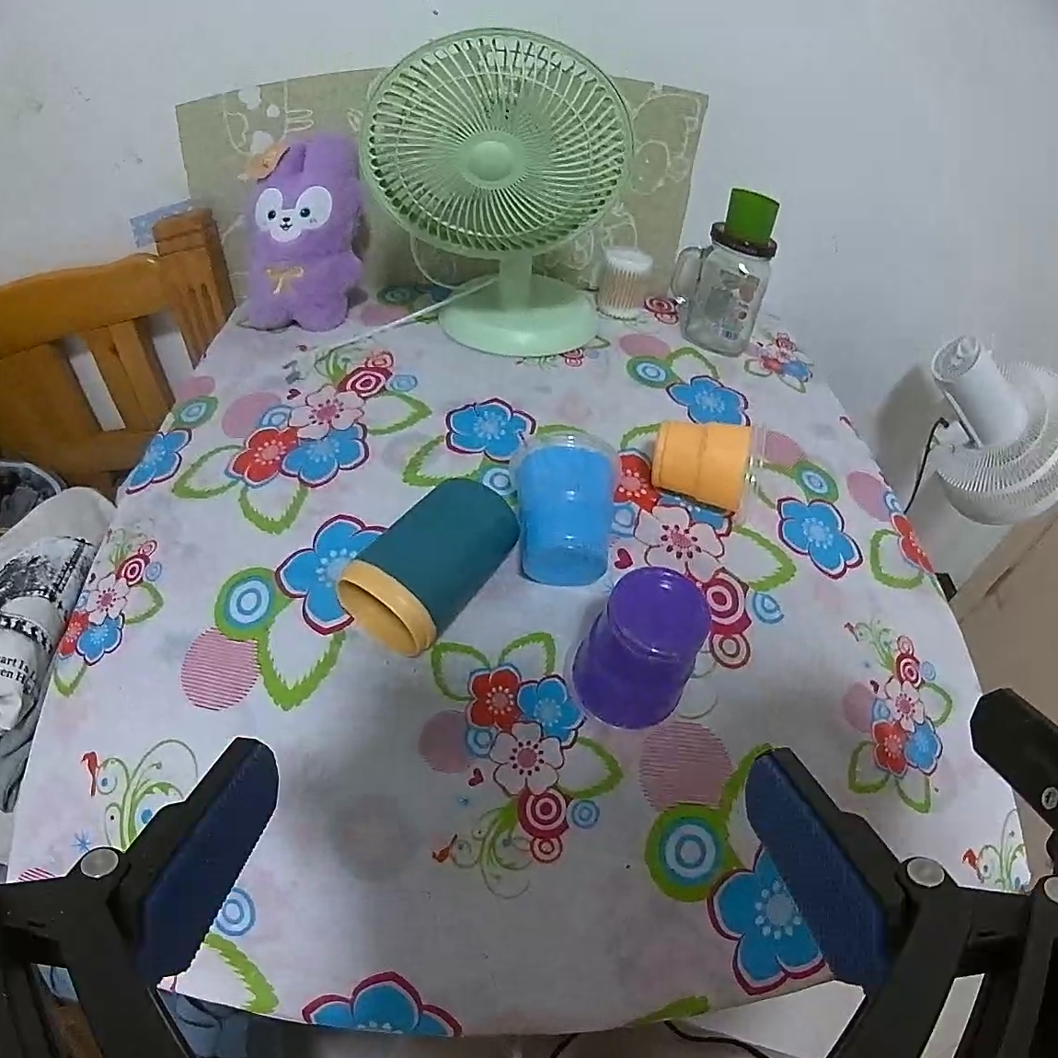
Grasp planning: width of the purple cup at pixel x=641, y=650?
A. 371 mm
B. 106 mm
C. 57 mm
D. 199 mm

C

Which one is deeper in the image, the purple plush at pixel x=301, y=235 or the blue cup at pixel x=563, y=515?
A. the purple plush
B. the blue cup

A

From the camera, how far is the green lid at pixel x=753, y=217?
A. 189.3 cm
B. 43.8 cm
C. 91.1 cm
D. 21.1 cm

B

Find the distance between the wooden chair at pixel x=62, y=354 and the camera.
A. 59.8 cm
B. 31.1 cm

A

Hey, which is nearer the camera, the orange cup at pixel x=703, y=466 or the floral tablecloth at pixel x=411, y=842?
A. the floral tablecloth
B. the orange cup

A

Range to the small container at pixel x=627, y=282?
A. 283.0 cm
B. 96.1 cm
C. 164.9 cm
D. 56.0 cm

D

